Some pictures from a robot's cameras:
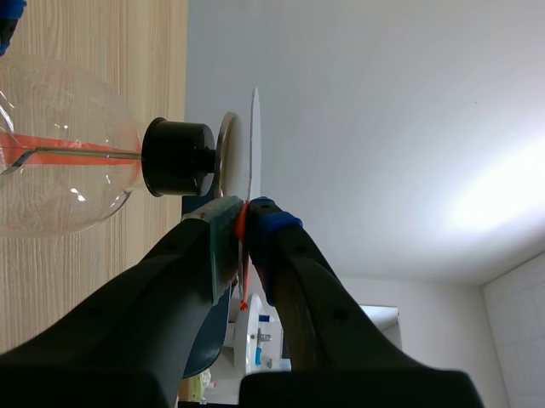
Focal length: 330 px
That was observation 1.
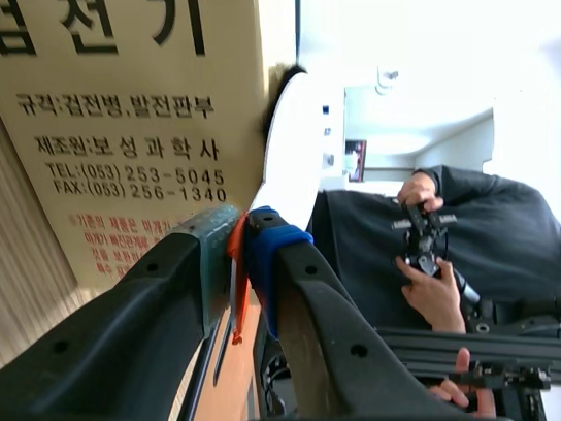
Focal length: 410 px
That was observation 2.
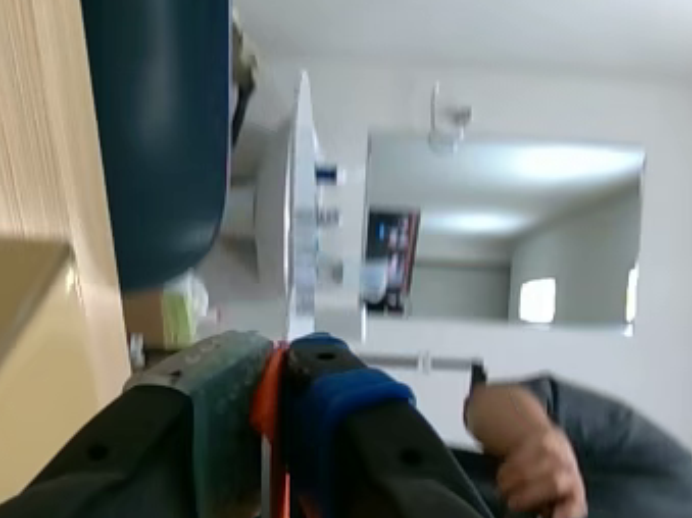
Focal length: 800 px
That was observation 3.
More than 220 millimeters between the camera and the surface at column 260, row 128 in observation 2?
no
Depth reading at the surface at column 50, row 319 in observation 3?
206 millimeters
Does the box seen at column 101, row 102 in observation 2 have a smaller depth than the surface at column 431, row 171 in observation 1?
yes
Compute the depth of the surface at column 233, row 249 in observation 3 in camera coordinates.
2451 millimeters
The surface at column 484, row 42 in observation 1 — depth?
955 millimeters
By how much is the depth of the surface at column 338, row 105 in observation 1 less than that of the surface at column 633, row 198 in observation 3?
1380 millimeters
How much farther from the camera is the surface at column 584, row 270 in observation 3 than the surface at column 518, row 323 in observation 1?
734 millimeters
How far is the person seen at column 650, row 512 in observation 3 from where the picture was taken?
1022 millimeters
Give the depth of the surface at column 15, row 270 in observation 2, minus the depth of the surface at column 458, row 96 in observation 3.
-2436 millimeters
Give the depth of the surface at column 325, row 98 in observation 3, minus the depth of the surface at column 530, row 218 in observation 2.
1704 millimeters
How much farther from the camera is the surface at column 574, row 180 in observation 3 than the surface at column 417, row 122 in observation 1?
1498 millimeters
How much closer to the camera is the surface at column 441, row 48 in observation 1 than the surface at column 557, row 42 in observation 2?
1186 millimeters
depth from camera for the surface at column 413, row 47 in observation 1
981 millimeters
